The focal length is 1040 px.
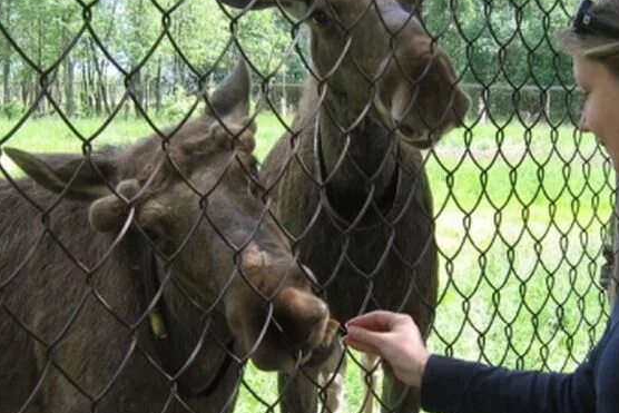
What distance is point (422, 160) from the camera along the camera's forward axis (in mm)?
4374

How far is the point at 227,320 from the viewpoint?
2.97m

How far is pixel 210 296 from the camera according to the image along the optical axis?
312 cm

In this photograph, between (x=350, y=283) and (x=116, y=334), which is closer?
(x=116, y=334)

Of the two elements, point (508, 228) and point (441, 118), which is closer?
point (441, 118)

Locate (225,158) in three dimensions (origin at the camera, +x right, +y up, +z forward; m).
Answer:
(-0.27, 0.15, 3.27)

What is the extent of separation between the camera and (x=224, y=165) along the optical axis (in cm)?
324

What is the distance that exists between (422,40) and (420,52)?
0.37ft

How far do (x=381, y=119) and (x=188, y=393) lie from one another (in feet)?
4.18

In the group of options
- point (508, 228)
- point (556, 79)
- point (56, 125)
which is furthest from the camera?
point (508, 228)

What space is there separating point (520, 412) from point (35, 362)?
6.78 ft

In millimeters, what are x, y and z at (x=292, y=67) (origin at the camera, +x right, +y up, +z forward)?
(-132, 1055, 7890)

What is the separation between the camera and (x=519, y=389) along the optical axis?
248cm

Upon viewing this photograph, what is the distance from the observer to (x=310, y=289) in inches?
116

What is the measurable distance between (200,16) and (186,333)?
2386 millimetres

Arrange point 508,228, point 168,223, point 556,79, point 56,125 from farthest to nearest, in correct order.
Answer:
point 508,228 → point 56,125 → point 556,79 → point 168,223

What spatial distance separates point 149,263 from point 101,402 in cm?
48

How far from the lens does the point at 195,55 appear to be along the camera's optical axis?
4410 mm

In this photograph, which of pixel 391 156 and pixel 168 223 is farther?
pixel 391 156

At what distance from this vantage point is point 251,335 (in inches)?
111

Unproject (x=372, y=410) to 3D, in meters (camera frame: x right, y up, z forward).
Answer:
(0.44, -1.42, 7.21)

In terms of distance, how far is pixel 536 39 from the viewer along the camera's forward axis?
1605 centimetres

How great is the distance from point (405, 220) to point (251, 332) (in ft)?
6.27
